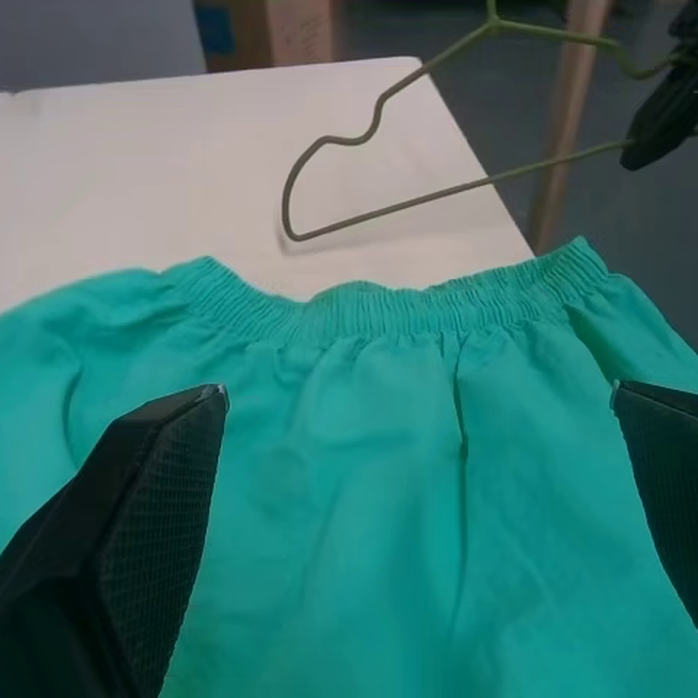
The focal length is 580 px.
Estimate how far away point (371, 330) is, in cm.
25.9
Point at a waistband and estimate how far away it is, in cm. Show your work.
Position in the image: (525, 291)
Edge pixels: (191, 304), (597, 284)
Apparent size = sqrt((597 - 191)^2 + (304 - 284)^2) = 406 px
Physical size: about 19.3 cm
Distance from the camera = focal length * physical size / apparent size = 580 * 19.3 / 406 = 27.6 cm
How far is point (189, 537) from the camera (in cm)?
8.5
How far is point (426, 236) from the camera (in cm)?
35.5
